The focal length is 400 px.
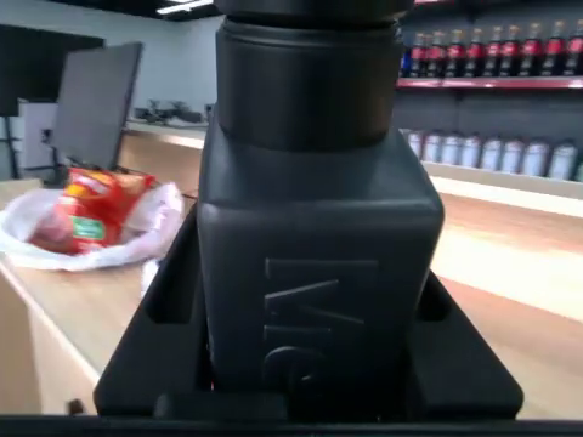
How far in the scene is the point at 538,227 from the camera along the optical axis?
0.537 metres

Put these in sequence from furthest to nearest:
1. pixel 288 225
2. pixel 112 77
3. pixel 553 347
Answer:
pixel 112 77, pixel 553 347, pixel 288 225

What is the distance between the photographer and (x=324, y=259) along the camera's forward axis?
0.064 metres

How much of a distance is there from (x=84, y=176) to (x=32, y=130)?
957 millimetres

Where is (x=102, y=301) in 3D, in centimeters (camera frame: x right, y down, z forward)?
(-24.6, 10.9, 49.6)

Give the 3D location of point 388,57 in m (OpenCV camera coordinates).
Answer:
(0.016, -0.026, 0.066)

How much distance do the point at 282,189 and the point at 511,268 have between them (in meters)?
0.594

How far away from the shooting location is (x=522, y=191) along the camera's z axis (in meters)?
0.464

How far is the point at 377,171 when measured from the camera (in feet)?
0.220

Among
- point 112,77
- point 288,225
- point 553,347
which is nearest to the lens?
point 288,225

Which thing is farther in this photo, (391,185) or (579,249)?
(579,249)

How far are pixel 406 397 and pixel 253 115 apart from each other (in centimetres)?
6.0

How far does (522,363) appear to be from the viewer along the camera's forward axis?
0.441 meters

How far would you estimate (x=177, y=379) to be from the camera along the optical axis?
6.8cm

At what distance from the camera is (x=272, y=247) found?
0.205 ft

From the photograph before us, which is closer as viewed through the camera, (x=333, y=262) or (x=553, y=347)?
(x=333, y=262)

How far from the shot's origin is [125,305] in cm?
49.4

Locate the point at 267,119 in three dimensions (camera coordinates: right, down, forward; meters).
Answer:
(-0.004, -0.017, 0.067)

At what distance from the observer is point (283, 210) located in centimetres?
6.1

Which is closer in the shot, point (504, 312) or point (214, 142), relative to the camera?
point (214, 142)

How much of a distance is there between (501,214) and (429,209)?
0.563 meters

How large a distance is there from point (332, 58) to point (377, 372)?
0.191ft
